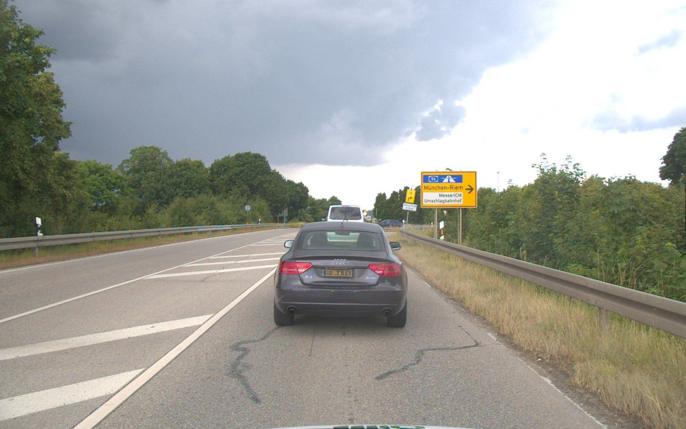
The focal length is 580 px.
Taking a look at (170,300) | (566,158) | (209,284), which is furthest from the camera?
(566,158)

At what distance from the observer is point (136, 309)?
9082 millimetres

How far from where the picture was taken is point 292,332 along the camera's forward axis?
7383mm

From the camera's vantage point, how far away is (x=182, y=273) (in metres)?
14.5

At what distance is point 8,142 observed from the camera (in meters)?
18.4

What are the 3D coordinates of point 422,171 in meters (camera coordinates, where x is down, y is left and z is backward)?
(-1.63, -3.20, -24.92)

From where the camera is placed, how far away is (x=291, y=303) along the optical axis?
6986mm

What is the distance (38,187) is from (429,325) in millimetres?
21680

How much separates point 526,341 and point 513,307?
168cm

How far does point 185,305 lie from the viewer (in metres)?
9.51

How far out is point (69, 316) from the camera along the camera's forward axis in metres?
8.49

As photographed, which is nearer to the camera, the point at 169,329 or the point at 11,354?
the point at 11,354

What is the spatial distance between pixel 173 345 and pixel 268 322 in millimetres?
1729

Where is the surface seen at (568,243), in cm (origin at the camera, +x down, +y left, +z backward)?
(69, -497, -1303)

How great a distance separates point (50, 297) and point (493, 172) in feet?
60.9

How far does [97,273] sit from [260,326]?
8.32 metres

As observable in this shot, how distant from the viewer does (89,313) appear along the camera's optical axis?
8.62m

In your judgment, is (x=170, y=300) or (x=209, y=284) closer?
(x=170, y=300)

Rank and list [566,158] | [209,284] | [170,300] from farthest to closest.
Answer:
[566,158] > [209,284] > [170,300]

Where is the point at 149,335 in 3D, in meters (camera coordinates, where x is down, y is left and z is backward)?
(1.48, 2.49, -7.22)

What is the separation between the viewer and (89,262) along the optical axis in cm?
1752

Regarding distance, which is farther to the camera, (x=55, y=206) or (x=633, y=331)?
(x=55, y=206)

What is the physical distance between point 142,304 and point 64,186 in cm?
1939
